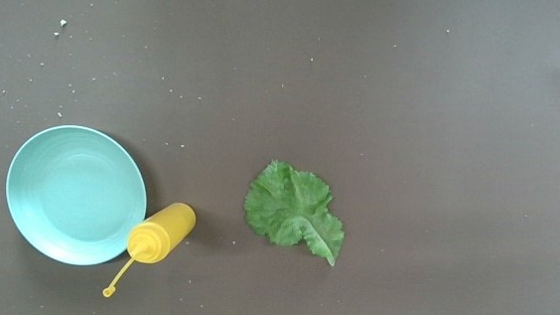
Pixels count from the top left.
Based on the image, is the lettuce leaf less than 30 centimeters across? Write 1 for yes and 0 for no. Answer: 1
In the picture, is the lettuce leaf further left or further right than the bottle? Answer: right
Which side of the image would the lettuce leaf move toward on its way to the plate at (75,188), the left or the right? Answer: left
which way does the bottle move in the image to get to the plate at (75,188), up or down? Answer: up
